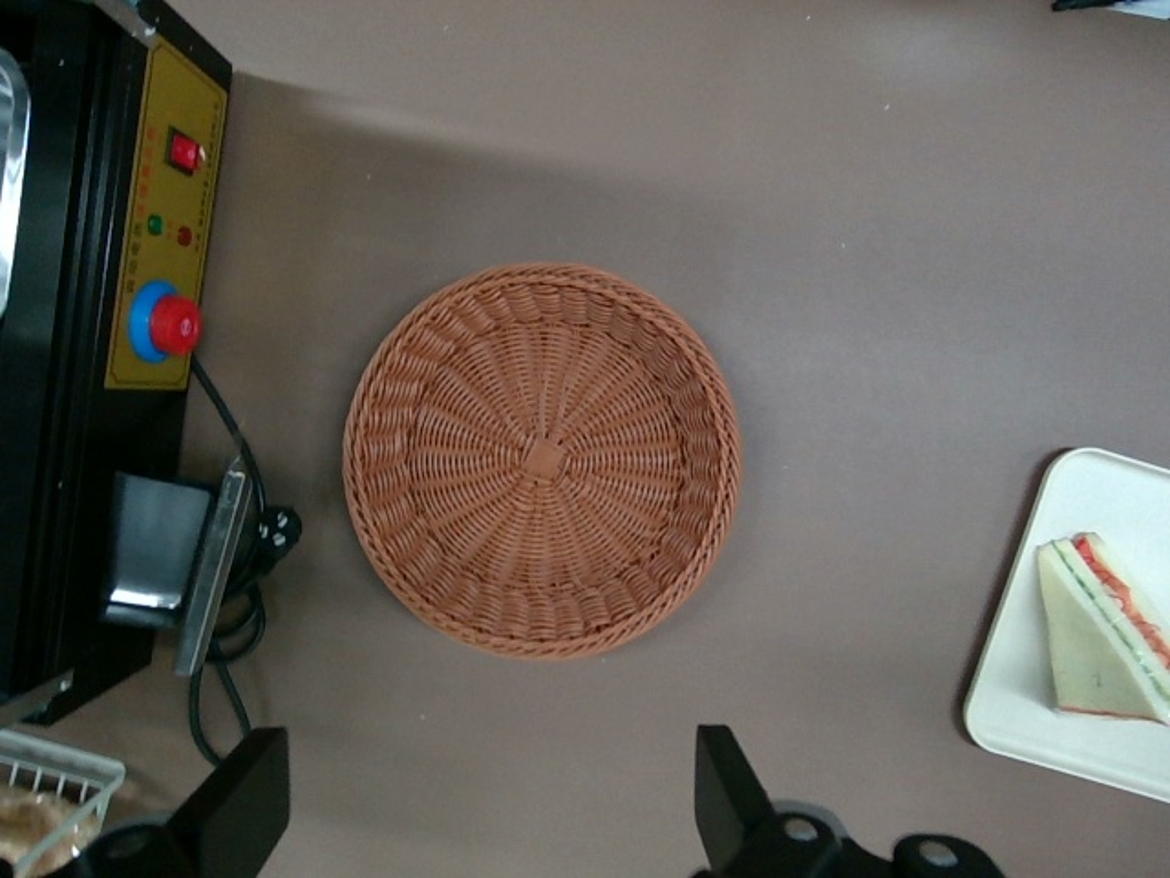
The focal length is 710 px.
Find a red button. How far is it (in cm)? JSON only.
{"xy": [156, 328], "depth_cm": 47.0}
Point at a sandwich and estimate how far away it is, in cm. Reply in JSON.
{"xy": [1106, 631], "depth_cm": 52.9}
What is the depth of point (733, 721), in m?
0.591
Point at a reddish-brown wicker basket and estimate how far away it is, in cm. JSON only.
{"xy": [543, 460], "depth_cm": 55.7}
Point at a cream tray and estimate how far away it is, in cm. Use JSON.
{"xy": [1022, 703], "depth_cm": 58.9}
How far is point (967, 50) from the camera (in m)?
0.553
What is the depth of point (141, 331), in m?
0.464
